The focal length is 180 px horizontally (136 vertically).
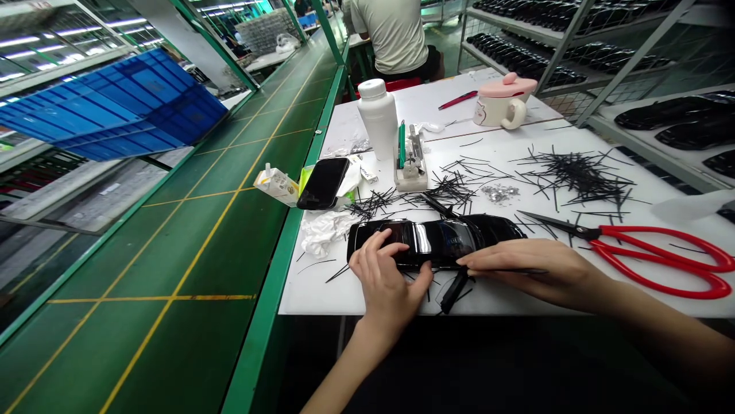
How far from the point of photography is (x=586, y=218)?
25.9 centimetres

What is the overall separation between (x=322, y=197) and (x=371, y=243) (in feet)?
0.889

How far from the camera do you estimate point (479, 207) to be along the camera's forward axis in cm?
30.4

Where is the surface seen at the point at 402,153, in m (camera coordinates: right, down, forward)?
(0.056, -0.142, 0.368)

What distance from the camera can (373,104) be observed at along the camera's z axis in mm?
312

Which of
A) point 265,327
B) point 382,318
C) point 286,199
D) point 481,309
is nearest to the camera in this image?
point 382,318

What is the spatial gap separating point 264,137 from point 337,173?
53.2cm

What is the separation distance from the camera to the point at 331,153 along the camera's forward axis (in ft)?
1.710

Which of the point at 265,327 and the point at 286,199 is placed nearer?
the point at 265,327

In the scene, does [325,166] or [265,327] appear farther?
[325,166]

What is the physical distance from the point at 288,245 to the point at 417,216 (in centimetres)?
26.4

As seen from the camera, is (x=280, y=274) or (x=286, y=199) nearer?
(x=280, y=274)

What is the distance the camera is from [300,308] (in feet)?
0.920

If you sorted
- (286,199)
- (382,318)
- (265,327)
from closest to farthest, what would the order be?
(382,318) → (265,327) → (286,199)

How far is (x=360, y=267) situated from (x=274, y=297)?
0.628ft

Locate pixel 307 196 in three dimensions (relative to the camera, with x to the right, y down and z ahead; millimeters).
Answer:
(-163, -33, 437)

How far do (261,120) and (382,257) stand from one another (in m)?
1.033

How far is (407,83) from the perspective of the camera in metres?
1.349

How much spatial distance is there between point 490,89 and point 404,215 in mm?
404

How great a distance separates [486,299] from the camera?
0.742ft

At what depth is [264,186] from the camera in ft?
1.119

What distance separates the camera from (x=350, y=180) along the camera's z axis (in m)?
0.359

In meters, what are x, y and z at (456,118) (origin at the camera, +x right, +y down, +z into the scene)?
(0.222, -0.320, 0.498)
